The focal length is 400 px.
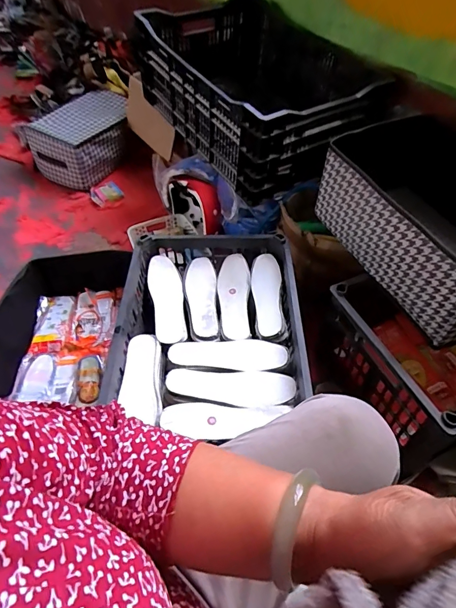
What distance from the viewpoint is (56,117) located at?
163.3 cm

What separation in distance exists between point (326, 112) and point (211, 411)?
688mm

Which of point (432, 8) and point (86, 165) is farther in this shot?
point (86, 165)

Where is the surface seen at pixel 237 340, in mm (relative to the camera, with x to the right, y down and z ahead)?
(19, 72, 788)

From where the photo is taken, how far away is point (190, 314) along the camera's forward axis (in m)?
0.834

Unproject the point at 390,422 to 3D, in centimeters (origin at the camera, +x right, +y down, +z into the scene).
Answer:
(32.2, 23.5, 78.3)

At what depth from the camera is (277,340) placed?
793 mm

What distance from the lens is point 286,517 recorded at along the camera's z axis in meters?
0.253

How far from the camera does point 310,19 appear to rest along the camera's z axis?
108.5 cm

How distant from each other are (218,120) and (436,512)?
36.64 inches

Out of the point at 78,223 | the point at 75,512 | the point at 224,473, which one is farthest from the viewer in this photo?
the point at 78,223

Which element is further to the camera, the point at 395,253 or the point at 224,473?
the point at 395,253

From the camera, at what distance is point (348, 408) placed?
0.433 meters

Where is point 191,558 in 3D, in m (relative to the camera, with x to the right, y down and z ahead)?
(-0.026, 0.179, 0.282)

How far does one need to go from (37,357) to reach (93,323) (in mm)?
156

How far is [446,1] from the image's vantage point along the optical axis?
835 mm

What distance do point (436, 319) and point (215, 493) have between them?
55.9 centimetres

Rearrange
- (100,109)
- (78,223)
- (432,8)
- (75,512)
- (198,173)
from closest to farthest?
(75,512)
(432,8)
(198,173)
(78,223)
(100,109)

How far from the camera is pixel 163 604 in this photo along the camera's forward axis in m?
0.244

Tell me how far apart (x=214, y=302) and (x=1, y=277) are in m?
0.820

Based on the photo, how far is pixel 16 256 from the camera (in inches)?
53.30

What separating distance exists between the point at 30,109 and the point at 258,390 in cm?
216.3
